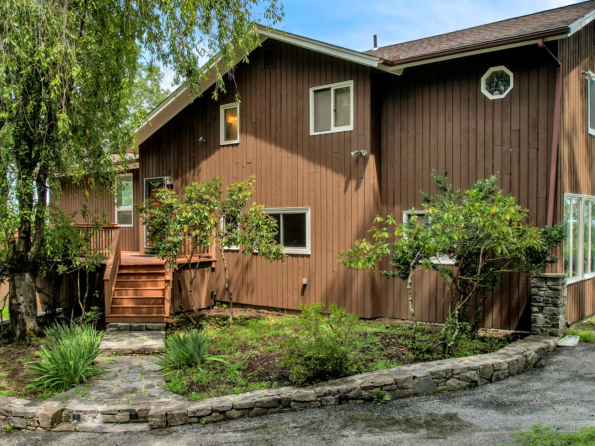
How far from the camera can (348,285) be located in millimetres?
9818

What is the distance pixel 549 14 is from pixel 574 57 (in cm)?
123

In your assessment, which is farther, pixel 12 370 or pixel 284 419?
pixel 12 370

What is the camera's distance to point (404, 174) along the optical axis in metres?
9.68

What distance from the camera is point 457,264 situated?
719 cm

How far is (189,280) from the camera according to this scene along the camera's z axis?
9874 mm

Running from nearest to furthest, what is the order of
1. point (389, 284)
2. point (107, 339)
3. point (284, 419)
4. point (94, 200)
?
point (284, 419) < point (107, 339) < point (389, 284) < point (94, 200)

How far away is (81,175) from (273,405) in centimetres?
509

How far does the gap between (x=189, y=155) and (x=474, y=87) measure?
21.4ft

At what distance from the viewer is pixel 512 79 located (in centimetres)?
874

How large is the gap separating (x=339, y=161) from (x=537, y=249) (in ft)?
13.2

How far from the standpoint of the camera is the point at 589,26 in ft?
32.2

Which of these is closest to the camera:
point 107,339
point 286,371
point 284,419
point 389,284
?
point 284,419

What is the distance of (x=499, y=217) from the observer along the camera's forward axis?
6521 mm

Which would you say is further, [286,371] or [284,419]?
[286,371]

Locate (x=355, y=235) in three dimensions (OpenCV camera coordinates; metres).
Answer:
(1.11, 0.23, 9.66)

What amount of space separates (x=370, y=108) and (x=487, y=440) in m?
6.54

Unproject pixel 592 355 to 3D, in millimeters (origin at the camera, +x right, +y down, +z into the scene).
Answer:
(4166, 1888, 7409)

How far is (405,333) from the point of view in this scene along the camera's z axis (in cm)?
800

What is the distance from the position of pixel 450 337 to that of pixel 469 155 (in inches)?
140

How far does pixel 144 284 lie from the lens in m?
9.44

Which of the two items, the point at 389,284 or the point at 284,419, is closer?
the point at 284,419

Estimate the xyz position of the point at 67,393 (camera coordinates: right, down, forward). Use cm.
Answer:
(-278, 206, 559)
